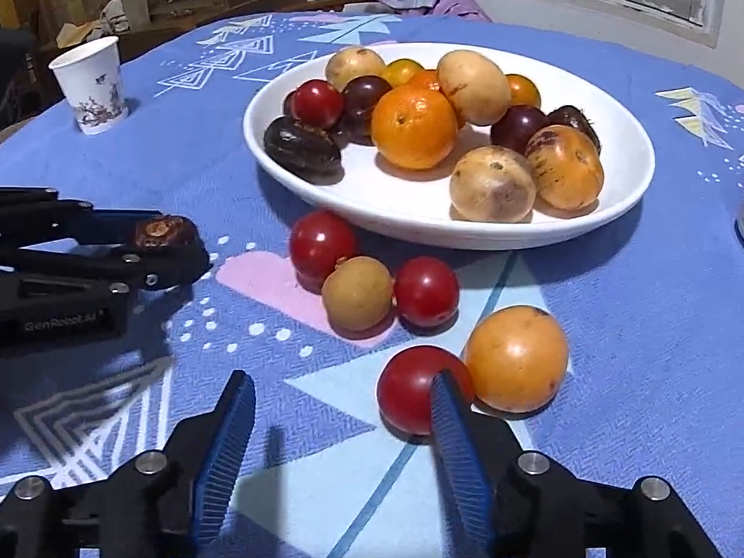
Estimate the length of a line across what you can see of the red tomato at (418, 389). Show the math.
Actual size ≈ 3.2 cm
Edge pixels: (383, 420), (457, 357)
Size in pixels = sqrt((457 - 383)^2 + (420 - 357)^2) = 97 px
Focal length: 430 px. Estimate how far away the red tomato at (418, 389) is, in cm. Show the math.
Depth = focal length * actual size / size in pixels = 430 * 3.2 / 97 = 14.2 cm
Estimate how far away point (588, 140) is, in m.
0.190
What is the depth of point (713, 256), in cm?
18.6
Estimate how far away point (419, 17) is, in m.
0.499
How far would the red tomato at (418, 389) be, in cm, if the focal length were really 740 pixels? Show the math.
Depth = focal length * actual size / size in pixels = 740 * 3.2 / 97 = 24.4 cm
